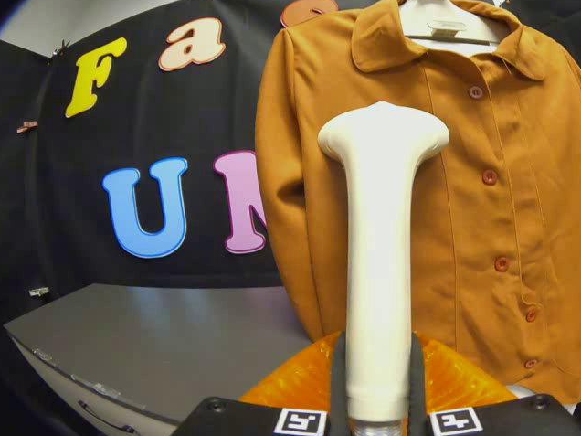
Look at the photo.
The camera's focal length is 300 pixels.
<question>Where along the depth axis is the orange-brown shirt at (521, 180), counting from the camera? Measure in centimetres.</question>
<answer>roughly 22.7 centimetres</answer>
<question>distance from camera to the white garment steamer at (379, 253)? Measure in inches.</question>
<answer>roughly 5.1 inches</answer>
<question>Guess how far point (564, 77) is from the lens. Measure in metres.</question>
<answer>roughly 0.205 metres</answer>
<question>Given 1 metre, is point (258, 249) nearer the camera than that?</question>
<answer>yes</answer>
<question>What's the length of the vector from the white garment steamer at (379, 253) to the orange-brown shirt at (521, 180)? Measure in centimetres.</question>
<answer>roughly 21.4 centimetres</answer>
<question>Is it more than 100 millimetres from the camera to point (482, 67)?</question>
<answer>yes</answer>
